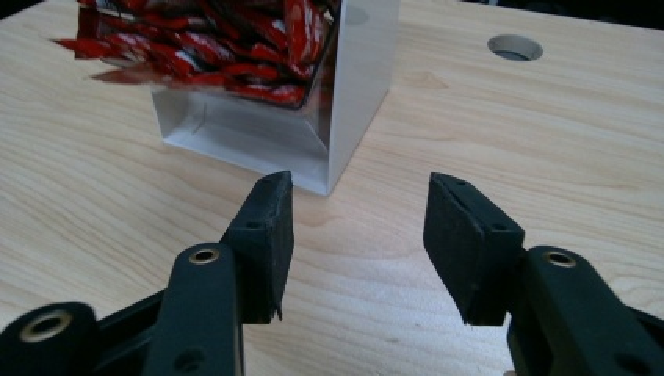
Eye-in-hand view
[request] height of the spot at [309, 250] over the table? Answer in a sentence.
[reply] Measured up from the table, the spot at [309, 250] is at 0.0 centimeters.
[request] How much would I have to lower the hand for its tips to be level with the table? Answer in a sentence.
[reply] The tool tip's height over the table is 7.9 centimeters.
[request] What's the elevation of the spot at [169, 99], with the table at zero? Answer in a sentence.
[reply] Relative to the table, the height of the spot at [169, 99] is 2.6 centimeters.
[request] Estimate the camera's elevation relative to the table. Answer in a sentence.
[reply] The camera is 17.1 centimeters above the table.
